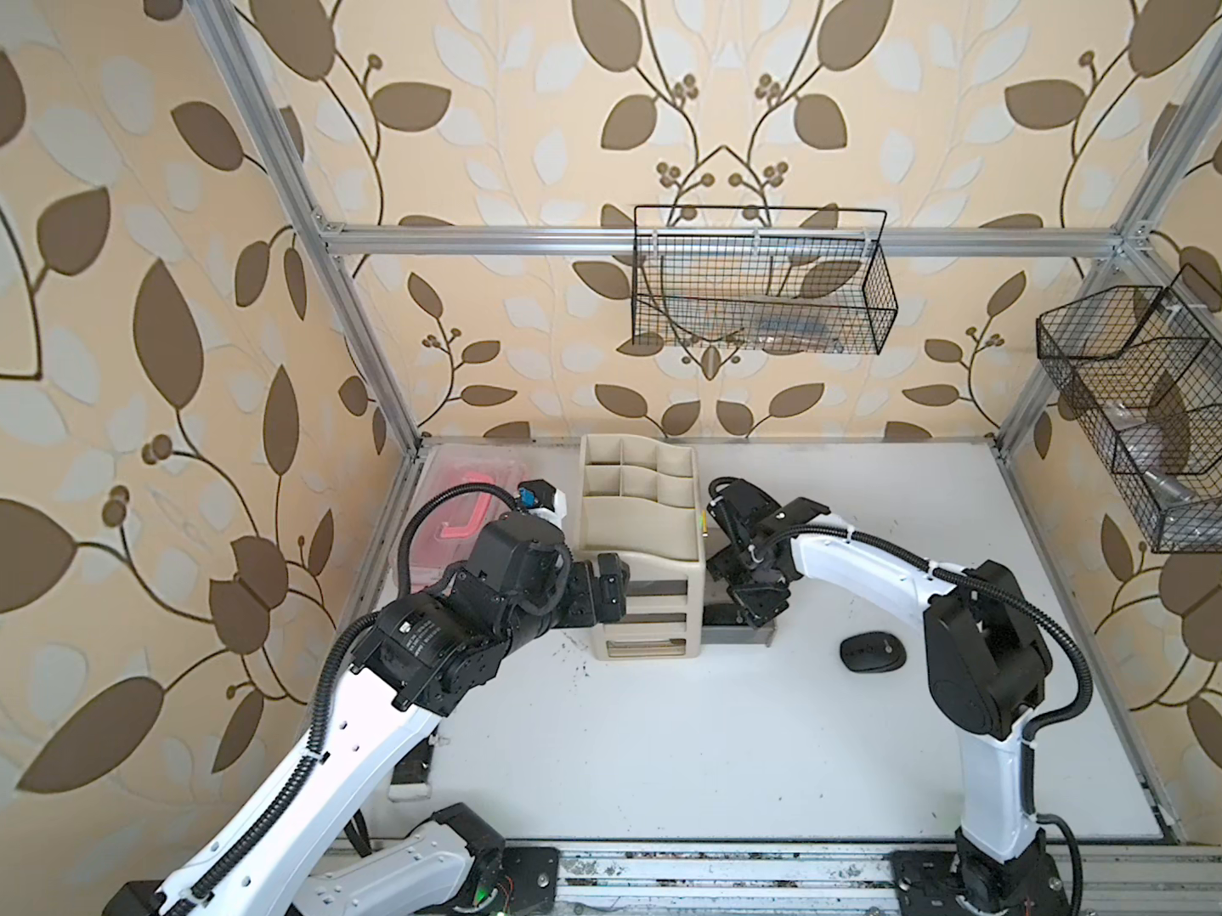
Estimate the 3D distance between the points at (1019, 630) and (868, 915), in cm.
42.6
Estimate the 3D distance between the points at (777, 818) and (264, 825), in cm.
60.8
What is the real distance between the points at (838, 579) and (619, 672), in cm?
42.3
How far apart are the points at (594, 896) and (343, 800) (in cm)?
44.1
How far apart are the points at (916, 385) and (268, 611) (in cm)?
112.0
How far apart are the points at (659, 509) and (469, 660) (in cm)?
39.0
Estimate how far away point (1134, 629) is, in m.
0.93
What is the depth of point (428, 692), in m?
0.43
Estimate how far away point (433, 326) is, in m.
1.08
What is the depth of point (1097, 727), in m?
0.88
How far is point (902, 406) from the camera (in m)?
1.20
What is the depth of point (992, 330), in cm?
107.8
